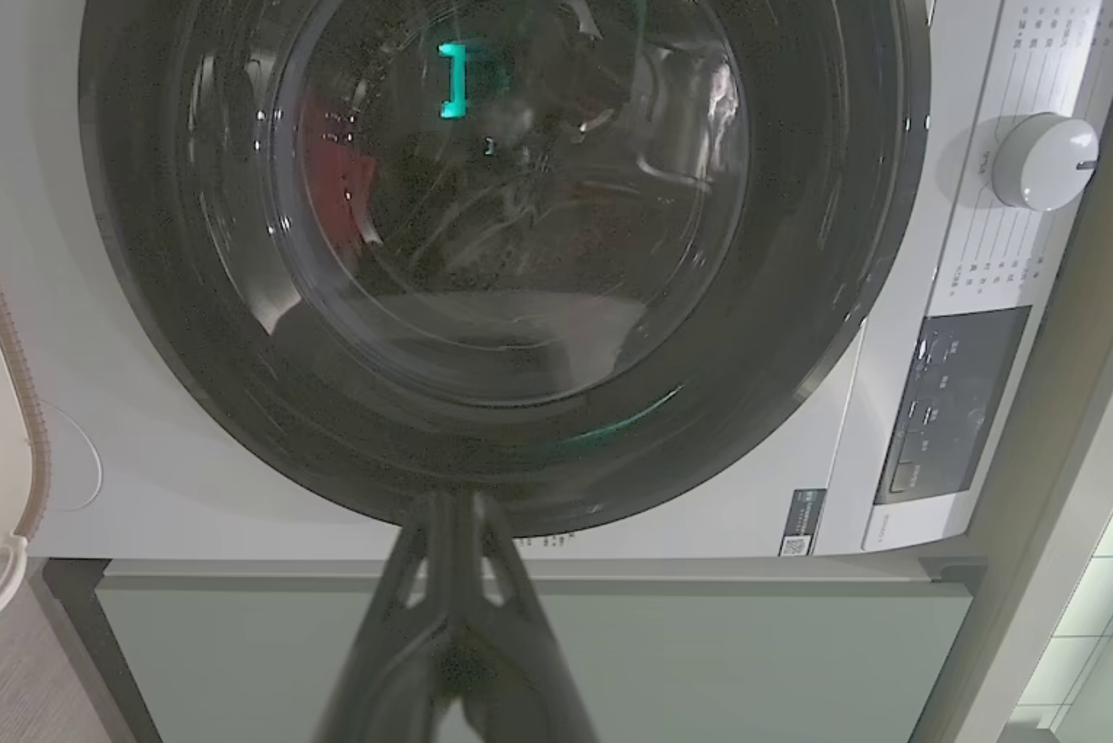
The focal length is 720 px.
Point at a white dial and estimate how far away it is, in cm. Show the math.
Location: (1048, 151)
Endpoints: (1036, 210), (1055, 113)
Apparent span = √((1055 − 1036)² + (210 − 113)²) = 99 px
Actual span ≈ 5.6 cm
Distance = focal length × actual span ÷ apparent span = 720 × 5.6 ÷ 99 = 40.7 cm
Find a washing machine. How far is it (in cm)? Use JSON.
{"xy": [557, 213], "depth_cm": 47.4}
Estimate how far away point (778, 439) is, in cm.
52.5
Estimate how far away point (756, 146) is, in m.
0.42
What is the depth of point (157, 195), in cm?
43.8
